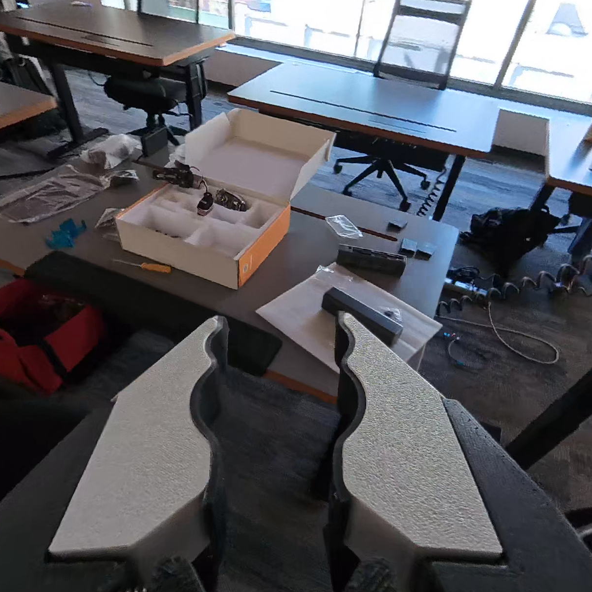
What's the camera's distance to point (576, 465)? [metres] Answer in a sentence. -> The camera's distance to point (576, 465) comes out to 1.41 m.
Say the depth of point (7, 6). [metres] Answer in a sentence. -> The picture puts point (7, 6) at a depth of 3.21 m.
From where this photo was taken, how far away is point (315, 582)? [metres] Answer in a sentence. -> Along the camera's viewing axis, point (315, 582) is 1.04 m out.
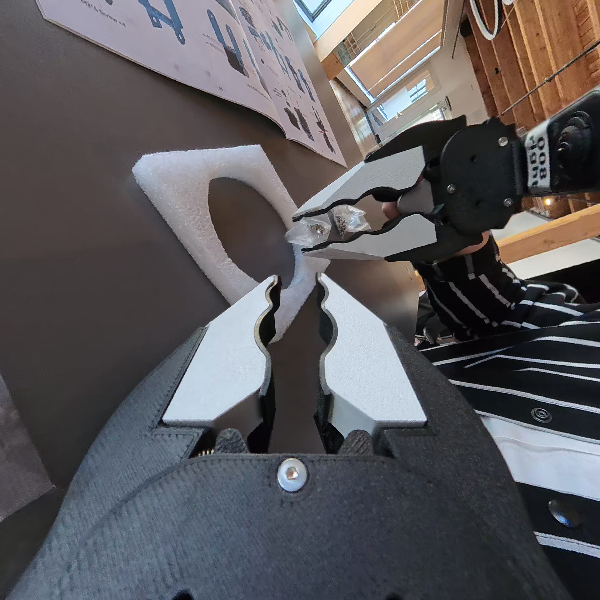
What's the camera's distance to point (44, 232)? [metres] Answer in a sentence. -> The camera's distance to point (44, 232) comes out to 0.09 m.
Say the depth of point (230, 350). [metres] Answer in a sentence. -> The picture puts point (230, 350) at a depth of 0.09 m.
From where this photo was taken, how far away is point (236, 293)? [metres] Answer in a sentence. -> Along the camera's viewing axis, point (236, 293) is 0.14 m out.
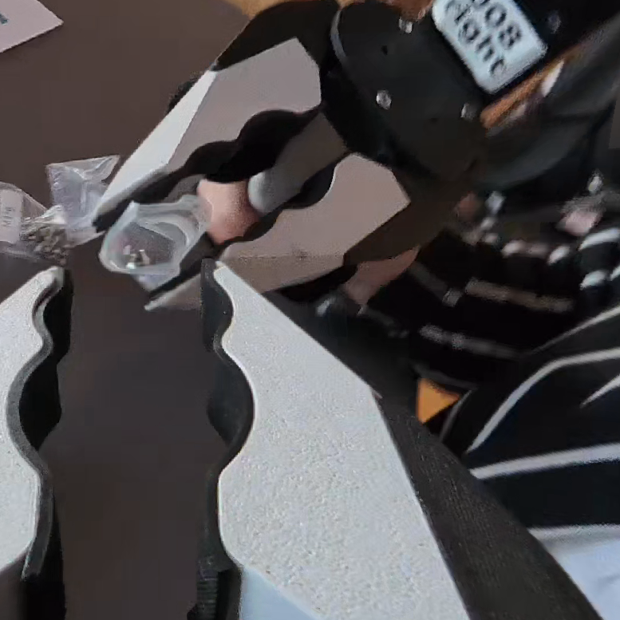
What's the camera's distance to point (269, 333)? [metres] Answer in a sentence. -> The camera's distance to point (269, 333) comes out to 0.11 m.
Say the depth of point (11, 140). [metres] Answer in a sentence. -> The picture puts point (11, 140) at a depth of 0.33 m.
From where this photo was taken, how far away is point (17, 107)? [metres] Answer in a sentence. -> Along the camera's viewing axis, point (17, 107) is 0.34 m out.
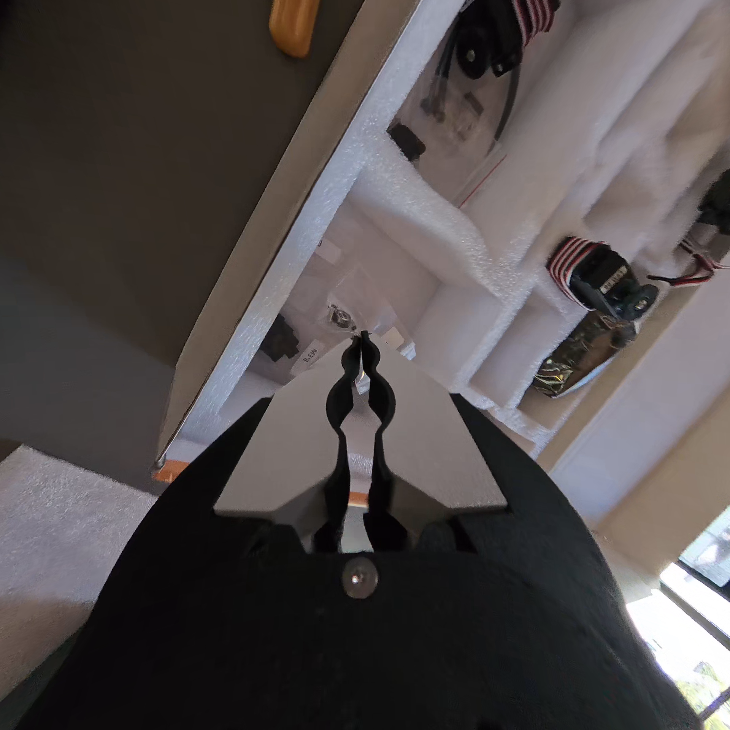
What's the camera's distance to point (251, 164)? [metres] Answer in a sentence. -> The camera's distance to point (251, 164) comes out to 0.15 m.
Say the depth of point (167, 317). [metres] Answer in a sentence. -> The picture puts point (167, 317) at a depth of 0.17 m.
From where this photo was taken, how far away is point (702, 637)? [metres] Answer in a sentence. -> Along the camera's viewing axis, point (702, 637) is 2.11 m out.
